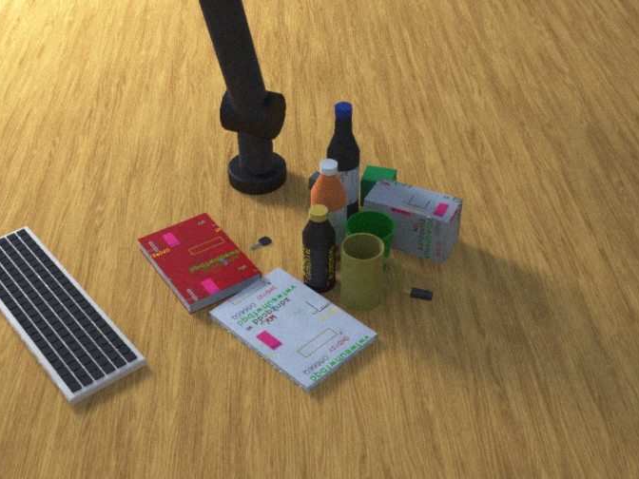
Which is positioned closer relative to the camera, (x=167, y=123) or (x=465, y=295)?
(x=465, y=295)

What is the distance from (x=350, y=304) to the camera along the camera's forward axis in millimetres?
1413

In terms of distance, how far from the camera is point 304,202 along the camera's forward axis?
164.6 centimetres

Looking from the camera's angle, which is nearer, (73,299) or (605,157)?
(73,299)

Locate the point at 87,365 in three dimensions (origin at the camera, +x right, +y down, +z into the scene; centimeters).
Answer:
(-35.5, 19.3, 130.6)

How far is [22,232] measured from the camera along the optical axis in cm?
155.9

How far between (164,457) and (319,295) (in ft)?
1.26

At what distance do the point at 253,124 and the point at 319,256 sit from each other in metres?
0.32

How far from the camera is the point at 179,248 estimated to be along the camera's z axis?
1508mm

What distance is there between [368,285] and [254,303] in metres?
0.19

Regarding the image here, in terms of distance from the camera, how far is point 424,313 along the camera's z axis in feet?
4.63

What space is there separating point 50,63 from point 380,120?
0.85m

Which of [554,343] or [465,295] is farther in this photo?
[465,295]

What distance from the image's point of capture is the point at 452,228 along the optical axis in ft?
4.87

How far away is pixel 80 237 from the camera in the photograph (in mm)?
1573

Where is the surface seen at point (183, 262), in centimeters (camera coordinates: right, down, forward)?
(-23.4, 4.0, 147.8)

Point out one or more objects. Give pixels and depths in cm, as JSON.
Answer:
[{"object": "keyboard", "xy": [52, 315], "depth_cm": 139.3}, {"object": "book", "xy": [293, 328], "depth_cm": 137.0}, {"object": "bottle", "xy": [319, 251], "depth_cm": 139.0}, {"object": "box", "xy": [417, 218], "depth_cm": 147.0}]

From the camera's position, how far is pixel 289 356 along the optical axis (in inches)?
52.07
